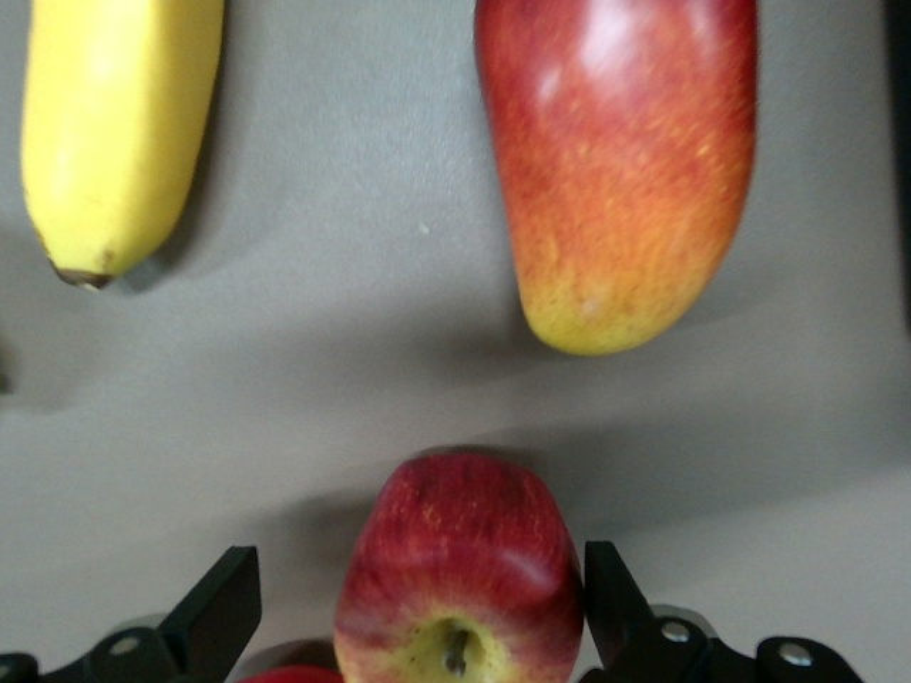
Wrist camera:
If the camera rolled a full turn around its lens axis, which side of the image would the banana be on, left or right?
left
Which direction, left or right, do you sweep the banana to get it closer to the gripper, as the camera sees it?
right
